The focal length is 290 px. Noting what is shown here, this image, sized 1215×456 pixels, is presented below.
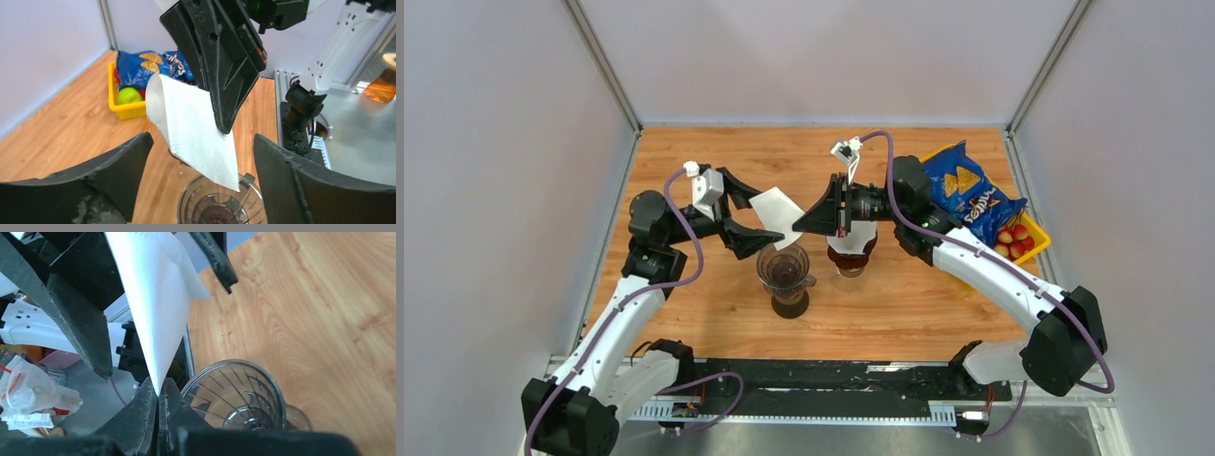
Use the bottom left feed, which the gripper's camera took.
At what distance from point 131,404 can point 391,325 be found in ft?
1.362

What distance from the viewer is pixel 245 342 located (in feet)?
1.753

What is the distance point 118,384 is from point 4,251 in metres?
0.551

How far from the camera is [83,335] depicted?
0.521 ft

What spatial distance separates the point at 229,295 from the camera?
2.017 ft

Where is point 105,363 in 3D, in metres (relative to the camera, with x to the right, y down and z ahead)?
(-0.052, 0.011, 0.161)

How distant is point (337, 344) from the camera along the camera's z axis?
1.446 feet

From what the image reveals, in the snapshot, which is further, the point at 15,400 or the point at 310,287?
the point at 15,400

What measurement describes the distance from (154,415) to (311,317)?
43.7 centimetres

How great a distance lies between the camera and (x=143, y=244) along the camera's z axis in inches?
4.55

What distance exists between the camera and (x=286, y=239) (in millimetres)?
598

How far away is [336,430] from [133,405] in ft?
1.167

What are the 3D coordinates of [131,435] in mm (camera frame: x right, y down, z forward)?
(-17, 24, 75)

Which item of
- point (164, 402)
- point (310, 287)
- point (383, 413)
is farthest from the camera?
point (310, 287)

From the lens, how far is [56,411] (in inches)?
26.74

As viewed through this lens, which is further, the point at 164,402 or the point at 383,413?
the point at 383,413

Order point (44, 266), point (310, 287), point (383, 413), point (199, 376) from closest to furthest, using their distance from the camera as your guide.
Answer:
1. point (44, 266)
2. point (199, 376)
3. point (383, 413)
4. point (310, 287)

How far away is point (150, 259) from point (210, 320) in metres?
0.500

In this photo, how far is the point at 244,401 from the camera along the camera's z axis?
0.917ft

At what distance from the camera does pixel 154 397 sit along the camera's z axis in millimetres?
111

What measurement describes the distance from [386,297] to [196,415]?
43.3cm

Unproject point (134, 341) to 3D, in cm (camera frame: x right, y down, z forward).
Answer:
(-10.5, -0.5, 47.6)
